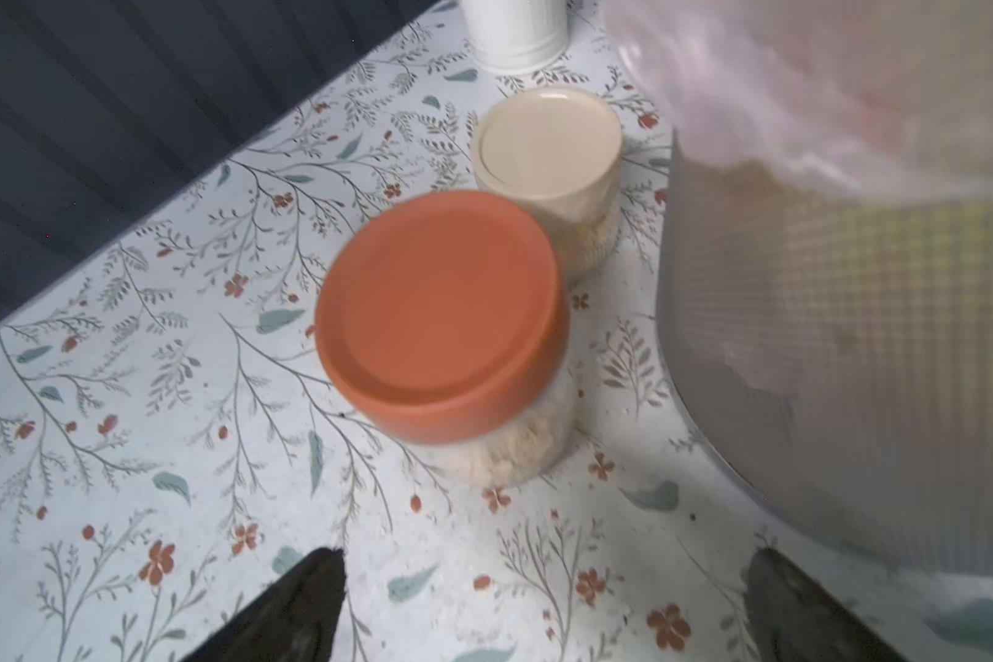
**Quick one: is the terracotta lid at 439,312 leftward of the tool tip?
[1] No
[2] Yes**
[2]

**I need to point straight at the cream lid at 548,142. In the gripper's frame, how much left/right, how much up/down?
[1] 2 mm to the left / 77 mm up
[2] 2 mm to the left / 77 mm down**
[1]

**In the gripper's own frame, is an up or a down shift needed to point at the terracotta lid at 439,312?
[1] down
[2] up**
[2]

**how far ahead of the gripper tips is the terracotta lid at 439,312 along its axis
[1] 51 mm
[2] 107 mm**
[1]

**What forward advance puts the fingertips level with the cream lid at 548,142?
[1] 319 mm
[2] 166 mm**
[2]

